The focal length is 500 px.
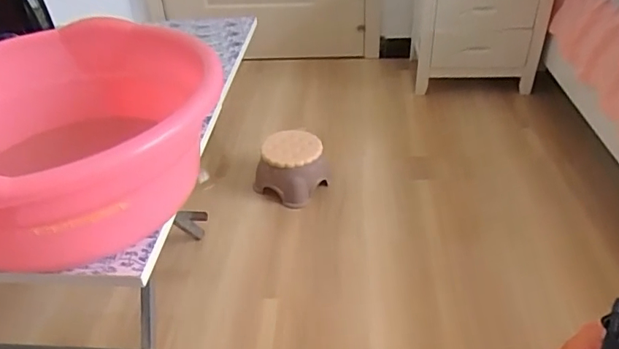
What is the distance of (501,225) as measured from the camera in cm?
157.2

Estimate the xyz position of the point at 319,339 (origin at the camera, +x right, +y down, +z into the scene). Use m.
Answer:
(0.029, 0.512, 1.547)

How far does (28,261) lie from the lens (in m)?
0.505

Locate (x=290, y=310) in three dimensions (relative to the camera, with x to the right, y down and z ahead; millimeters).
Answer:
(-61, 422, 1546)

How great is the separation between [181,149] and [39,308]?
4.687ft

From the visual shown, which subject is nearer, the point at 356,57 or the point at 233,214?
the point at 233,214

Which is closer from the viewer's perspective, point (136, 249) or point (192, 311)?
point (136, 249)

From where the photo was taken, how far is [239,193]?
1.554 m

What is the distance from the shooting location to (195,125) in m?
0.512

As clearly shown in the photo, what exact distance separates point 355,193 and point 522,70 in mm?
942

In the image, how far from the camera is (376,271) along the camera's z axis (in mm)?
1508

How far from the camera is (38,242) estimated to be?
481 millimetres

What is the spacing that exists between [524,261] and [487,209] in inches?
7.35

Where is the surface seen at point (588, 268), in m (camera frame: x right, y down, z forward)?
(0.846, 0.285, 1.548)

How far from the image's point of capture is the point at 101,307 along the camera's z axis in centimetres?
166.3

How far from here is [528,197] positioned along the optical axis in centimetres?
162.5

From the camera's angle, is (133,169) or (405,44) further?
(405,44)

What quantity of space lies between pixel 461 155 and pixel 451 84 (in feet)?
1.201

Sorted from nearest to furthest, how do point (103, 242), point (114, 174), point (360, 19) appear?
point (114, 174) → point (103, 242) → point (360, 19)

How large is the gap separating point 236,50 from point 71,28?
1.176 ft

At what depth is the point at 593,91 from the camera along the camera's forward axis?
1511 mm

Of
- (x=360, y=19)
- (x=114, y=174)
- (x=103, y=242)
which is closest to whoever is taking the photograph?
(x=114, y=174)

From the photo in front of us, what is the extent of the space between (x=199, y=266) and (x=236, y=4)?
1245mm
